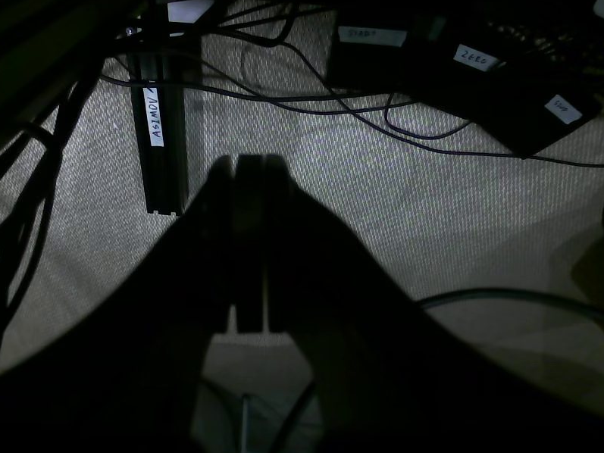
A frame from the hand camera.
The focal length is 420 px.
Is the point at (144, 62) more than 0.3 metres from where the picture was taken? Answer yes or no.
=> yes
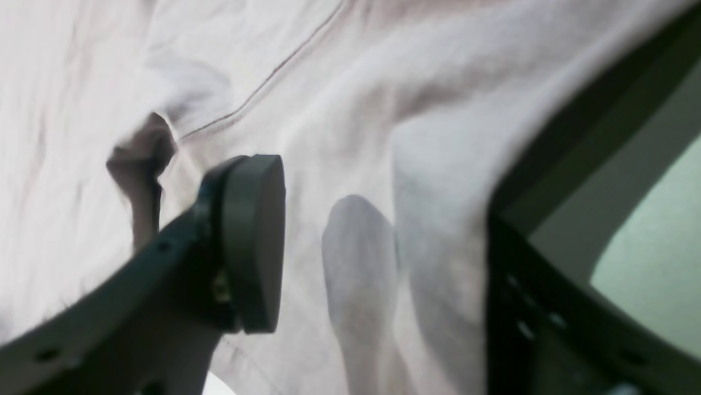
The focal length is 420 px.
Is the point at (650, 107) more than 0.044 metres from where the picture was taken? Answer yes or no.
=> yes
